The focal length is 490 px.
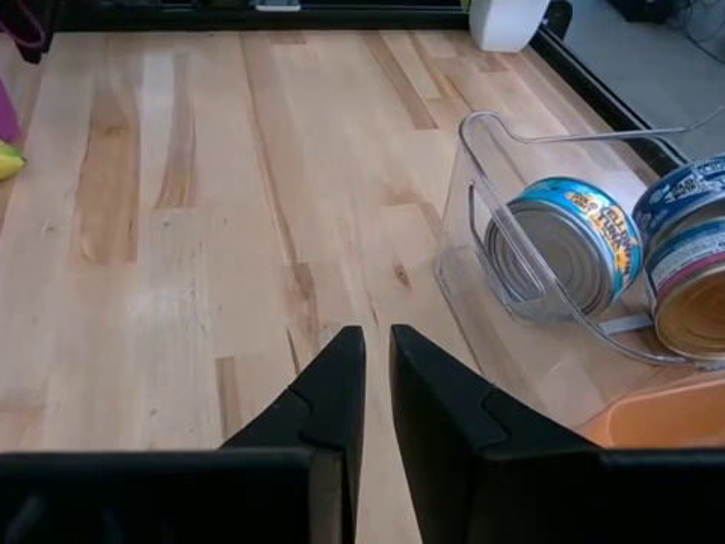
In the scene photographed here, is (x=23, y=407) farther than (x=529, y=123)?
No

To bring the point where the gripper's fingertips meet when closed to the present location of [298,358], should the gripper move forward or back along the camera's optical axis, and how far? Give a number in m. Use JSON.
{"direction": "forward", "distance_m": 0.176}

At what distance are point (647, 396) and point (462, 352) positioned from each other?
0.343 ft

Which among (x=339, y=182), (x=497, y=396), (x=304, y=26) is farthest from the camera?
(x=304, y=26)

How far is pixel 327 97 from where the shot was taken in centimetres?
46.9

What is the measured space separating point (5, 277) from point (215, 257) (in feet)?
0.417

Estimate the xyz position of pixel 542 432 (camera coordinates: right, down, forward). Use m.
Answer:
(0.023, 0.020, 0.063)

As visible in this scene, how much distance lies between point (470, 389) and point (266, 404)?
8.23 inches

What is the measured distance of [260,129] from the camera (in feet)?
1.388

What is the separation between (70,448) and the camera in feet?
0.770

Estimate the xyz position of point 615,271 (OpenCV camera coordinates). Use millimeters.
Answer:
(135, 0, 268)

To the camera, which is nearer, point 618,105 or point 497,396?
point 497,396

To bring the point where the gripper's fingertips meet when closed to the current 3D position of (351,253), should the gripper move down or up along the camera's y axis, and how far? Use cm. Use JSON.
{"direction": "up", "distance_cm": 3.1}

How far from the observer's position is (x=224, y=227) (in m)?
0.343

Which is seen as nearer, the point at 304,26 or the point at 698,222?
the point at 698,222

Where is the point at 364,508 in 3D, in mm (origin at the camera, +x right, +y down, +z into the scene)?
(1, 115, 239)

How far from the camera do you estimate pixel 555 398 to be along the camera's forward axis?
0.293m

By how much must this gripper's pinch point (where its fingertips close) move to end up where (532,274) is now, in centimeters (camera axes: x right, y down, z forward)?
(7.0, -1.7, 11.2)

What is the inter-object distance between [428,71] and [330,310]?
13.25 inches

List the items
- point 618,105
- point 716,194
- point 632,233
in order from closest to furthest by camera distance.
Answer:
point 632,233
point 716,194
point 618,105

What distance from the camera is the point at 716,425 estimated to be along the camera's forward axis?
0.264 meters

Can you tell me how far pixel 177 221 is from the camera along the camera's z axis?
0.340 m

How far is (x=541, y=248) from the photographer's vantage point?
0.950ft

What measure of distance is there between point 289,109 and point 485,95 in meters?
0.207

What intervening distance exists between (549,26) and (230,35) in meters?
0.388

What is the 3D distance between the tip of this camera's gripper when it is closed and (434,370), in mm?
28

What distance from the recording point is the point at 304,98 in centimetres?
46.2
